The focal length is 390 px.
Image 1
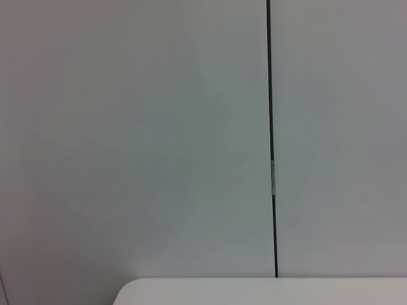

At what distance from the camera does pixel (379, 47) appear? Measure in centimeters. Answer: Approx. 42.6 cm
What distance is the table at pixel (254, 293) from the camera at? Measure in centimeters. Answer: Approx. 50.2 cm
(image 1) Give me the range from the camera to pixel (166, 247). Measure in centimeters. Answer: Approx. 53.2 cm
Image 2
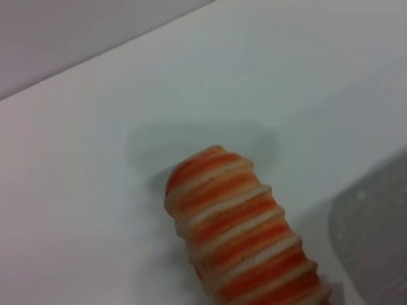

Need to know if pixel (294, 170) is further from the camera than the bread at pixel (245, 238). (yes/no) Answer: Yes
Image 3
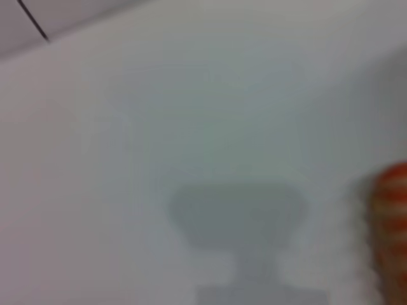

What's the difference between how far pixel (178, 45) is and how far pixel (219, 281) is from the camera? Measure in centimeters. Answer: Approx. 14.1 cm
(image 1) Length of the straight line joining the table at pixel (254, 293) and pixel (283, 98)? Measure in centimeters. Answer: Approx. 25.1 cm
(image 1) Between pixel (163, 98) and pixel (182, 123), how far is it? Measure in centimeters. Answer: Approx. 3.8 cm
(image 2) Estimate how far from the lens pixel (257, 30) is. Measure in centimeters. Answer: Approx. 31.6 cm
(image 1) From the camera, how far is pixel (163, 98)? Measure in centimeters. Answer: Approx. 46.6 cm
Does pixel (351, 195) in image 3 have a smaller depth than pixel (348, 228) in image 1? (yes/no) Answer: Yes
